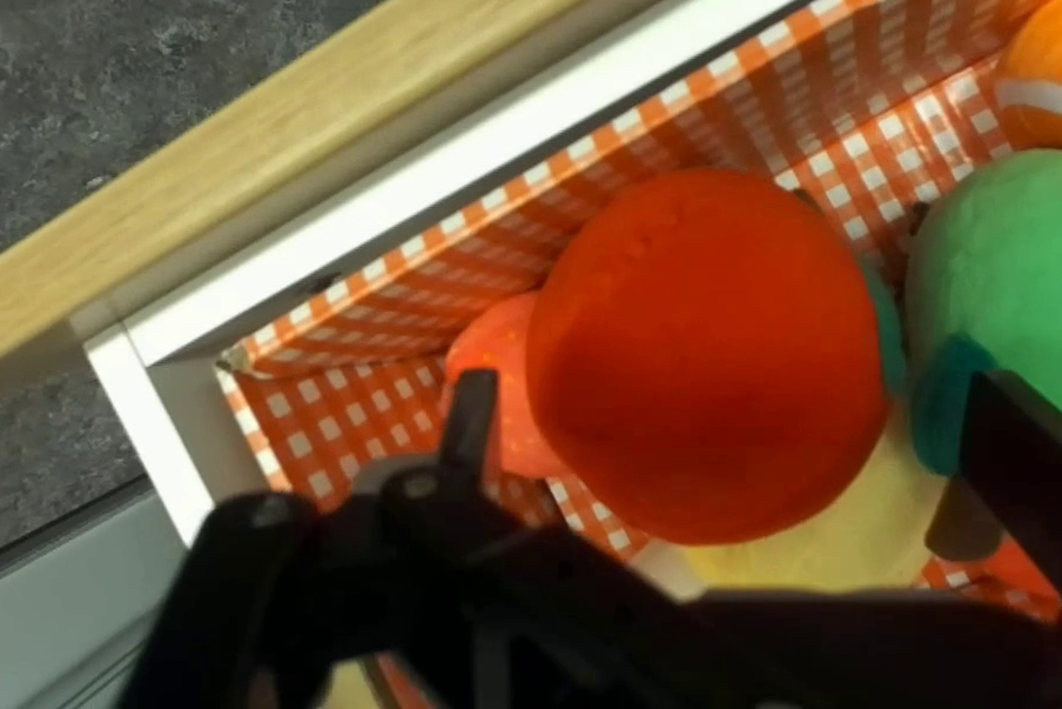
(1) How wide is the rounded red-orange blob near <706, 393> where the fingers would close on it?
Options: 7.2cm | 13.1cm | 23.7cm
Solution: 7.2cm
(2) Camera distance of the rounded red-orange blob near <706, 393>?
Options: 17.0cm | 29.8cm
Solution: 17.0cm
